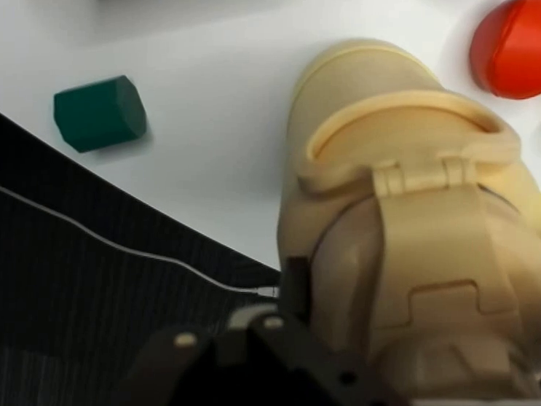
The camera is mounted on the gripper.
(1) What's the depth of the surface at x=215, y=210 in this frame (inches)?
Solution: Approximately 15.3 in.
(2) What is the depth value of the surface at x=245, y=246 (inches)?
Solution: About 15.8 in.
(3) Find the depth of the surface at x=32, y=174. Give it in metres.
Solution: Estimated at 1.301 m.
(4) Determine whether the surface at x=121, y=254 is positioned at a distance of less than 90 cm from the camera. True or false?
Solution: false
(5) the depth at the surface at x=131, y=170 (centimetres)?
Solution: 38.3 cm, roughly.
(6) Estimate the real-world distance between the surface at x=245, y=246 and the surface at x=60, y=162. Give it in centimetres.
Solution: About 100.5 cm, straight-line.
